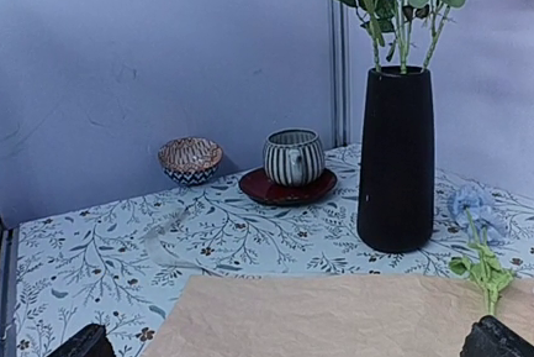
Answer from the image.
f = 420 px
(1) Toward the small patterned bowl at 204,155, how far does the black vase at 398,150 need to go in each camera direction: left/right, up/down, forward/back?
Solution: Left 11 in / down 1 in / forward 13 in.
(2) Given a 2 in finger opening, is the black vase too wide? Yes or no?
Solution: Yes.
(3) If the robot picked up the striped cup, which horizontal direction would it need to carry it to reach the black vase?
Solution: Right.
